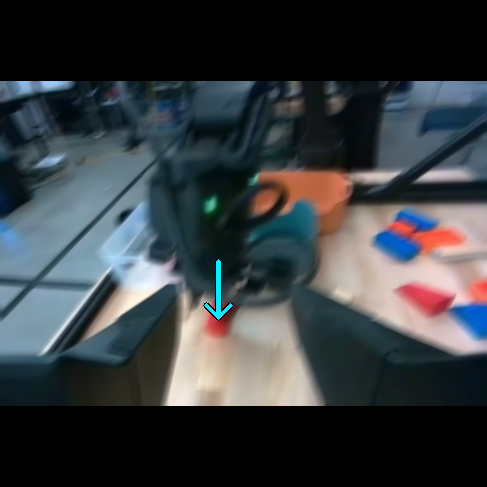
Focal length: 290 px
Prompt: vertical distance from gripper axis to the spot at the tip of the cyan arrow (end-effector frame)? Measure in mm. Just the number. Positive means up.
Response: -174

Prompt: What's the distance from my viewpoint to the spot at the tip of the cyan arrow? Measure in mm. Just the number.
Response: 402

